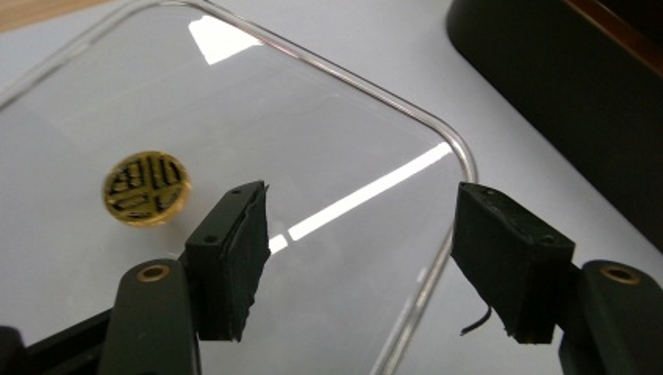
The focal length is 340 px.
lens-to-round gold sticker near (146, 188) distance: 5.3 in.
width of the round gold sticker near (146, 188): 1.3 in.
